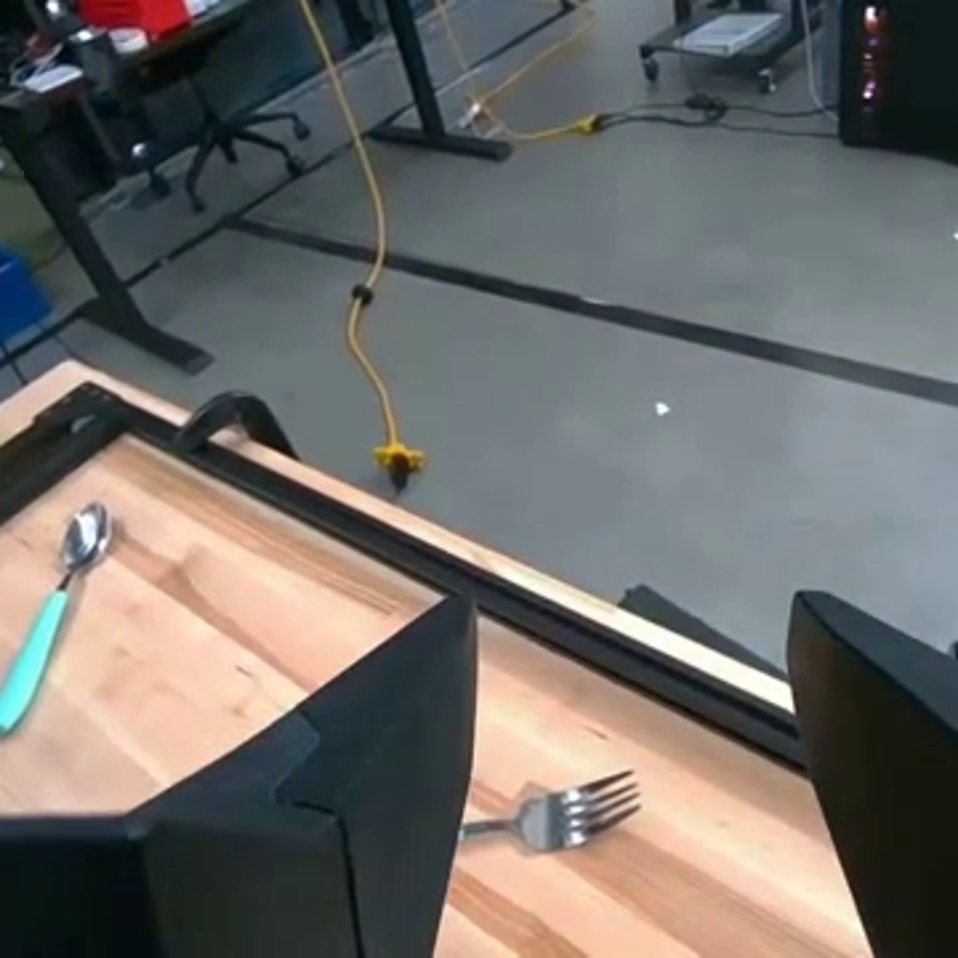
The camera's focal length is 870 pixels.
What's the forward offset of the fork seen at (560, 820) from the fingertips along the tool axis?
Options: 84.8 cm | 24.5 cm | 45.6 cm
24.5 cm

